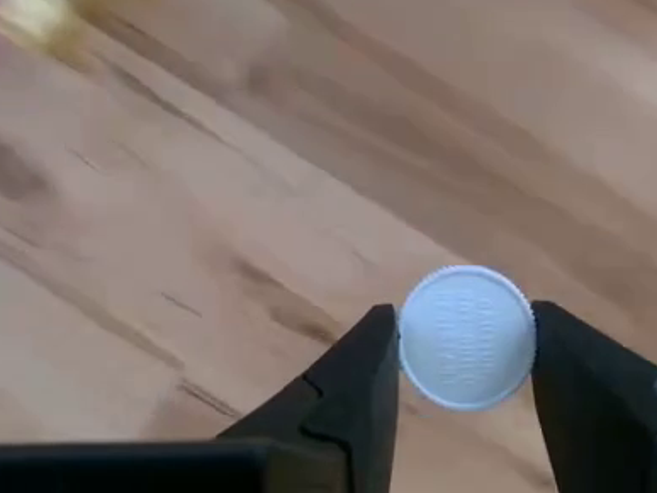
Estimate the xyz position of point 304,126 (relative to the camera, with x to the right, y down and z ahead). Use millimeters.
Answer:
(-8, -46, 212)

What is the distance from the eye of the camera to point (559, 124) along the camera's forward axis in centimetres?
19.4

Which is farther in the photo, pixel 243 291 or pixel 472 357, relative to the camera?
pixel 243 291

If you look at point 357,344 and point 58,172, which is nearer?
point 357,344

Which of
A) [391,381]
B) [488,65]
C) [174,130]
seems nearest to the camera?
[391,381]

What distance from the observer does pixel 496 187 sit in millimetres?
197

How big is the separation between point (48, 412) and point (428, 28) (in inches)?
8.00

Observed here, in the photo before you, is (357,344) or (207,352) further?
(207,352)

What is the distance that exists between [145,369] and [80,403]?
0.027 m

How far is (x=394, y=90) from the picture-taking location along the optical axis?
20.6 cm

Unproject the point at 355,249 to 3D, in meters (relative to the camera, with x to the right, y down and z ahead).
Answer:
(0.011, 0.001, 0.206)

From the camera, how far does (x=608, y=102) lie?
191 millimetres

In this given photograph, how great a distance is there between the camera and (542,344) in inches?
3.47

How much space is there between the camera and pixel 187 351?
0.216m

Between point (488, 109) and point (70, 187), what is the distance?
162mm

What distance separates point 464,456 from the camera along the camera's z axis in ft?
0.641

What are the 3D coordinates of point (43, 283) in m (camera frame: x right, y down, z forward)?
(-0.106, 0.014, 0.228)

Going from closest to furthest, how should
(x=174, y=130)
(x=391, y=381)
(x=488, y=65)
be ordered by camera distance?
(x=391, y=381) < (x=488, y=65) < (x=174, y=130)

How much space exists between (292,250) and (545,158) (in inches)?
3.95

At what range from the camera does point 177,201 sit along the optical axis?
0.720ft

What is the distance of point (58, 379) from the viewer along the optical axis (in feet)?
0.737

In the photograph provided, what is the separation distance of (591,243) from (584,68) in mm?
66

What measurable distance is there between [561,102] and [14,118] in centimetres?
21.1
